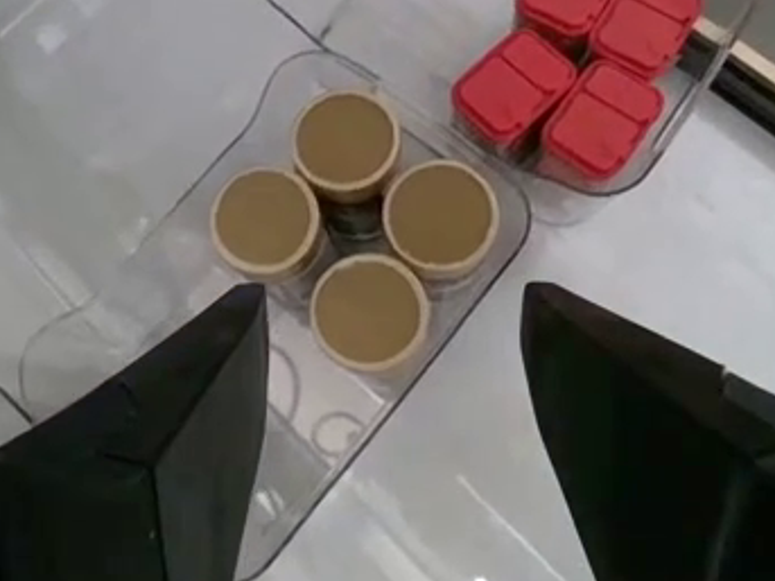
to point at the smaller tray @ (x=333, y=403) how must the gripper move in left right and up down -> Needs 0.010 m left and 0.235 m down to point at the smaller tray @ (x=333, y=403).
From this vantage point, how far off is the smaller tray @ (x=333, y=403)? -> Close to 0.462 m.
